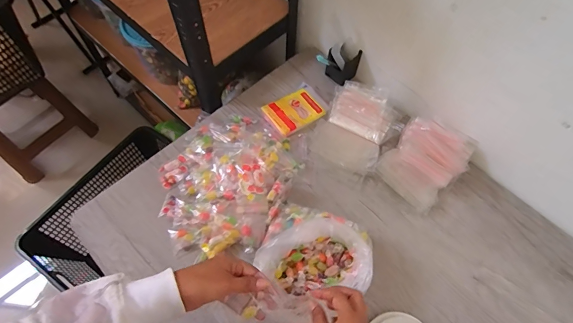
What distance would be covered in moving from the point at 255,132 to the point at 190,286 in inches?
16.07

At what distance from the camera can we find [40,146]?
1.42m

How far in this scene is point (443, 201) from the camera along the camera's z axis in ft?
2.31

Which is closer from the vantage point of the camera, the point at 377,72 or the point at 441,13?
the point at 441,13

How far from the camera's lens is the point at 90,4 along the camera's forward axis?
124.7 cm

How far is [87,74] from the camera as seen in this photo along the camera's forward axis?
1.72 m

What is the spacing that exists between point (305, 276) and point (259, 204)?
0.511 ft

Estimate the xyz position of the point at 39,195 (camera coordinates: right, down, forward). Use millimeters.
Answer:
(-1302, 180, 1845)

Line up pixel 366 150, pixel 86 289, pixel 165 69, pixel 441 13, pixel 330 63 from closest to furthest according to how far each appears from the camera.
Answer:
pixel 86 289
pixel 441 13
pixel 366 150
pixel 330 63
pixel 165 69

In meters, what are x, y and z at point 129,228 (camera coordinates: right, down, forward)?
(-0.295, 0.127, 0.658)

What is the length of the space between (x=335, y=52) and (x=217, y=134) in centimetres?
31.8

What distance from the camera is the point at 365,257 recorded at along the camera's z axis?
1.835 ft

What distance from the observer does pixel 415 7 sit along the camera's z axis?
645 mm

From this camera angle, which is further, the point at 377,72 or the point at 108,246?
the point at 377,72

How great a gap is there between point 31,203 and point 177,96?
1.30 meters

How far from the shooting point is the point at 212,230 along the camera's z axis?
636 mm

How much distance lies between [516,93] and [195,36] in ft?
2.04

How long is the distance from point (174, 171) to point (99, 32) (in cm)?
81.6

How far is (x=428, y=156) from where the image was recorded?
0.67 meters

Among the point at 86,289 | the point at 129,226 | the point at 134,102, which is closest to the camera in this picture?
the point at 86,289

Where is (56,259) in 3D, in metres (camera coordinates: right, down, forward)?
(-0.761, 0.323, 1.158)

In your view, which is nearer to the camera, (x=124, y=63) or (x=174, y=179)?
(x=174, y=179)

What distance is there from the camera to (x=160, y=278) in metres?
0.42
